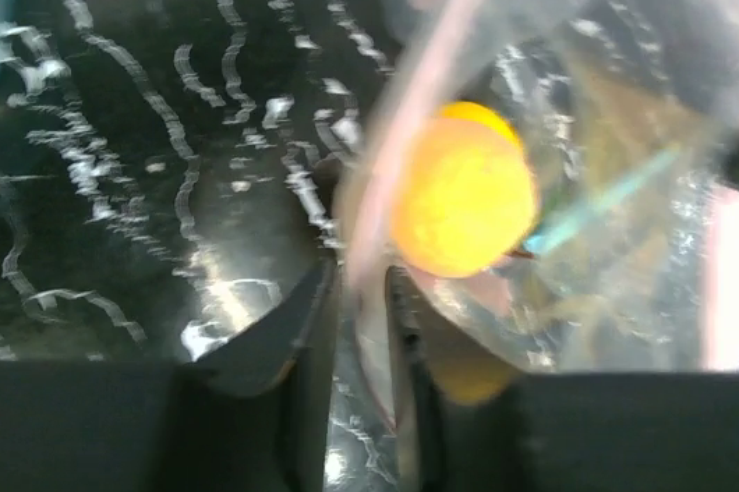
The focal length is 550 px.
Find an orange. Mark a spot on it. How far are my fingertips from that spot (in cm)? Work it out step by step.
Where the fingertips would meet: pixel (361, 280), depth ≈ 14.9 cm
Orange: pixel (465, 208), depth ≈ 24.7 cm
Forward = object depth - fingertip depth = 24.7 - 14.9 = 9.8 cm
Right of the fingertips ≈ 4.6 cm
Down from the fingertips ≈ -2.0 cm
Straight-line distance = √(forward² + right² + down²) = √(9.8² + 4.6² + (-2.0)²) = 11.0 cm
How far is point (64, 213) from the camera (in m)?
0.285
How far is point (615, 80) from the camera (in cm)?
46.3
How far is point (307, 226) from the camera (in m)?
0.340
